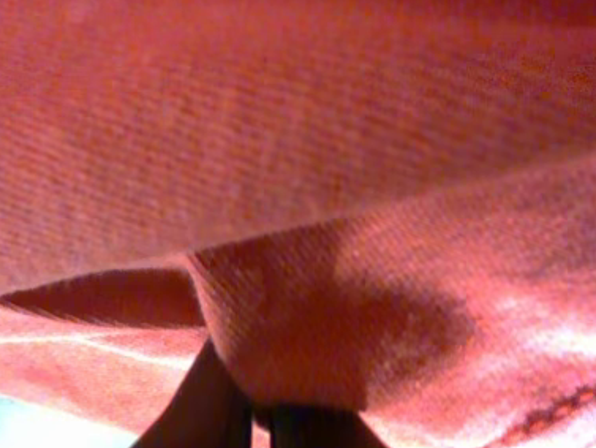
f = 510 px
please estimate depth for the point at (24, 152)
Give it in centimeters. ~6.5 centimeters
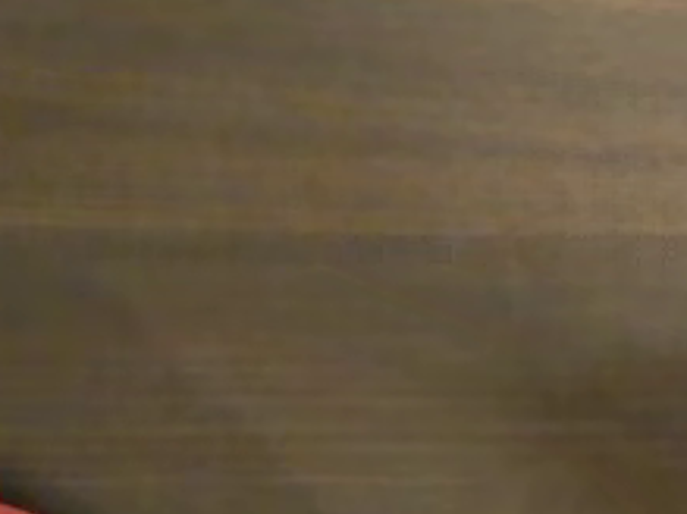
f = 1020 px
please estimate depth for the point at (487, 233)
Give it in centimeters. ~43.4 centimeters
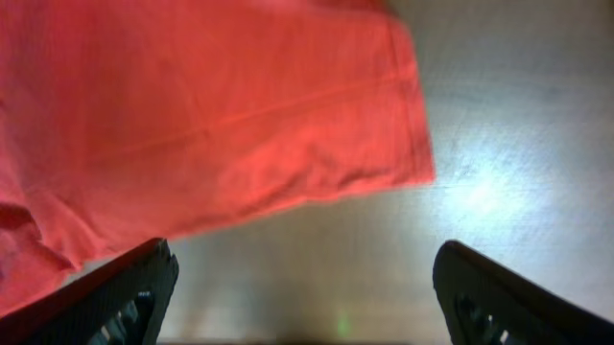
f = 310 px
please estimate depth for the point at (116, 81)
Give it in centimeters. ~24.3 centimeters
